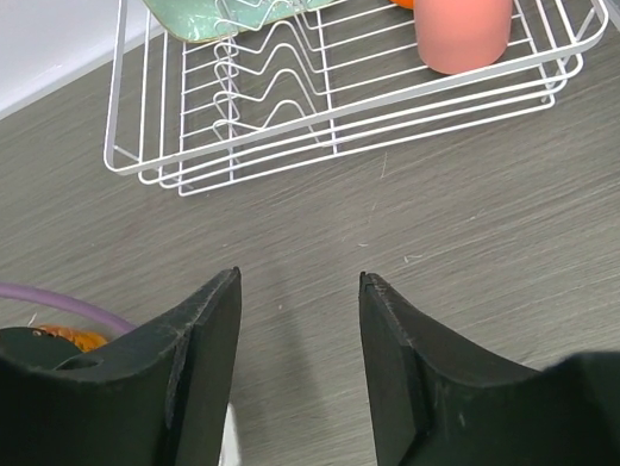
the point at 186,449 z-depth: 8.4 cm.
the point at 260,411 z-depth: 41.1 cm.
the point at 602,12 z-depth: 30.4 cm.
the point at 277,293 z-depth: 44.1 cm.
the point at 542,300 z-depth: 36.9 cm.
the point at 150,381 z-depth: 6.5 cm.
